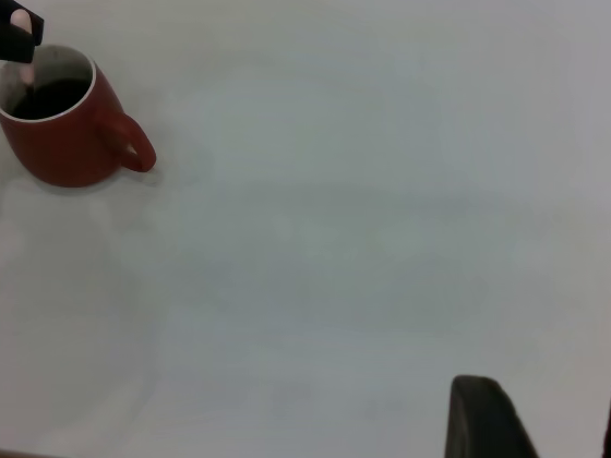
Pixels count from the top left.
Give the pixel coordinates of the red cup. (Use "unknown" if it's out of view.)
column 61, row 137
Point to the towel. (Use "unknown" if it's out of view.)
unknown
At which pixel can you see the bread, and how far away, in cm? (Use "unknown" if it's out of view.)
unknown
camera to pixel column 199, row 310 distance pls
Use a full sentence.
From the viewpoint of this photo, pixel column 199, row 310 is 51.9 centimetres away.
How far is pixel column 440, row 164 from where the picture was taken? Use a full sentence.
From the look of it, pixel column 440, row 164 is 59.3 centimetres from the camera.
